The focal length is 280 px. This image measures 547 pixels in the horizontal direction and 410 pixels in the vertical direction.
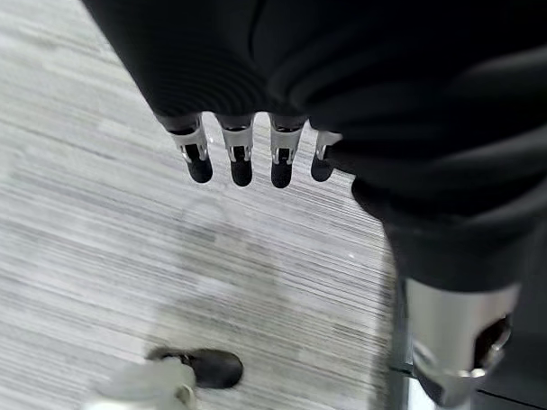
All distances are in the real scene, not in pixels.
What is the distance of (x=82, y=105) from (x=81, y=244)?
375 mm

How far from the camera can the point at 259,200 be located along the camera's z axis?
0.72 meters

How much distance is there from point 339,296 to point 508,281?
63.9 cm

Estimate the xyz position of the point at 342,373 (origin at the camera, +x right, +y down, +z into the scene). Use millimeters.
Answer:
(150, 365, 594)

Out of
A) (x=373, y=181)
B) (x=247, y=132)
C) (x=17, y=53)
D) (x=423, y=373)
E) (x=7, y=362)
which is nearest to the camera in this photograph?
(x=373, y=181)

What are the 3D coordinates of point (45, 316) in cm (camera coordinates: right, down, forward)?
(-44.9, 22.0, 54.5)

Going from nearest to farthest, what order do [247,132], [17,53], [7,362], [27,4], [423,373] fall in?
[423,373] → [247,132] → [7,362] → [17,53] → [27,4]

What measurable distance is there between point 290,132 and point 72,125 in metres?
0.80

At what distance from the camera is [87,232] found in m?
0.62

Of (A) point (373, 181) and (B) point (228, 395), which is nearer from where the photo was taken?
(A) point (373, 181)

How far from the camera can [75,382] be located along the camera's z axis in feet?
1.68

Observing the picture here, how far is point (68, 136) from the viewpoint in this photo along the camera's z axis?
70.2 centimetres

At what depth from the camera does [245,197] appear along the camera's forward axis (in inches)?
28.14

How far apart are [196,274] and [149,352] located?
174mm

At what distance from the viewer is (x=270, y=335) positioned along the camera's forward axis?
599mm

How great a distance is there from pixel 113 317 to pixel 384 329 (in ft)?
1.95

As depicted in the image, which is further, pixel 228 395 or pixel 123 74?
pixel 123 74

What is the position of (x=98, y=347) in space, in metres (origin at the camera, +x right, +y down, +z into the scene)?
(-0.342, 0.279, 0.539)

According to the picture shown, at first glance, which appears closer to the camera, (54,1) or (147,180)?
(147,180)

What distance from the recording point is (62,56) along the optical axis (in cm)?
79.2

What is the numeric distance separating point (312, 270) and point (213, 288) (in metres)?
0.24

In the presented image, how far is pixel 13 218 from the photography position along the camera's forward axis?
23.81 inches

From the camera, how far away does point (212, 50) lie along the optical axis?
0.07m
